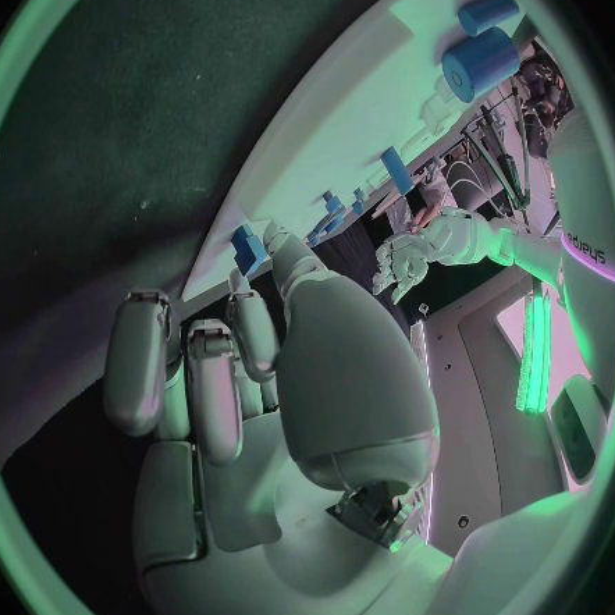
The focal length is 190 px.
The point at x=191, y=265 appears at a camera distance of 13 cm.
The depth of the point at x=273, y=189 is 9 cm.
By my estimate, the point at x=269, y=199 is 9 cm from the camera.
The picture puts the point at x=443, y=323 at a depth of 256 cm.
